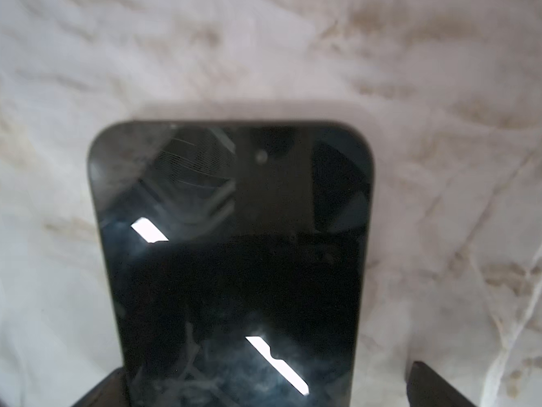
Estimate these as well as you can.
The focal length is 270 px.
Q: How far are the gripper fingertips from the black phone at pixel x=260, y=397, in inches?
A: 0.3 inches
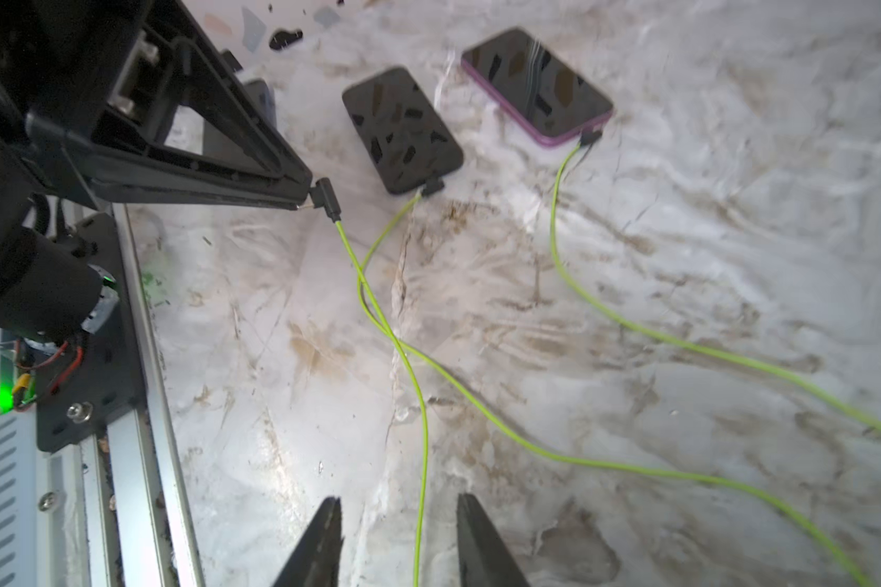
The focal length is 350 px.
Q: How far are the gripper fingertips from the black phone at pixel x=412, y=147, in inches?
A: 11.2 inches
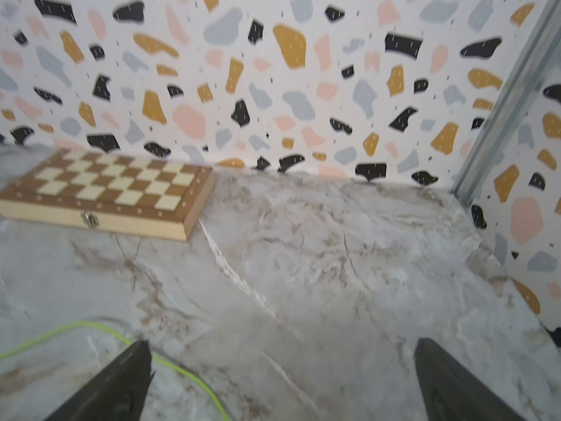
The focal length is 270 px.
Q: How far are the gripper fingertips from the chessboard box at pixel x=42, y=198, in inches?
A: 15.2 inches
